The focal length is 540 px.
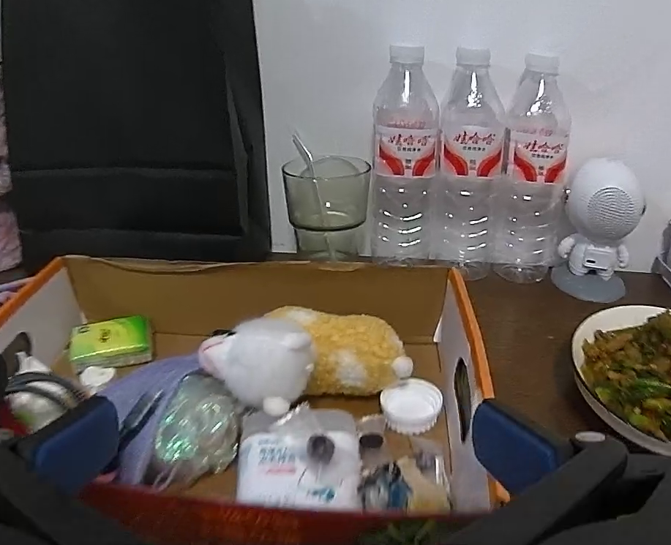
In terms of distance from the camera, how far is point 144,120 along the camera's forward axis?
1.484 ft

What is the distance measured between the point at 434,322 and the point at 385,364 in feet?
0.31

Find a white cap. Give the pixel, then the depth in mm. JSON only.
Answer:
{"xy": [410, 405], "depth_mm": 347}

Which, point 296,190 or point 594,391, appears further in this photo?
point 296,190

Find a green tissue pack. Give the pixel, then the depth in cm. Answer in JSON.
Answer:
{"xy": [113, 339], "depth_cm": 40.4}

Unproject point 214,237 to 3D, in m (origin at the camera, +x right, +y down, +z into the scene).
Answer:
(-0.110, -0.032, 0.488)

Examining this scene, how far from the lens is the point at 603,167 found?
1.552ft

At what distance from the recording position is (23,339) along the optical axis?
365mm

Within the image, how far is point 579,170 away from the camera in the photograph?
1.612 ft

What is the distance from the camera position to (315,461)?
267mm

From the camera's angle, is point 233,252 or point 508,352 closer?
point 508,352

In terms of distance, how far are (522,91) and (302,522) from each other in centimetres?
42.7

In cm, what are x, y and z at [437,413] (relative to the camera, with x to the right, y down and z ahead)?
(6.7, 9.2, 34.4)

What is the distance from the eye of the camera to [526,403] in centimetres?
37.5

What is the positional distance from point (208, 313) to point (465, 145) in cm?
27.2

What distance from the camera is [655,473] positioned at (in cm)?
7.8

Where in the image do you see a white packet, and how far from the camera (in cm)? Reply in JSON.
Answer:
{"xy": [288, 460], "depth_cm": 26.8}

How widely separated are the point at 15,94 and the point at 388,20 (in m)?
0.38

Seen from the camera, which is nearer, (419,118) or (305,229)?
(419,118)

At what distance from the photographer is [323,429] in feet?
0.94
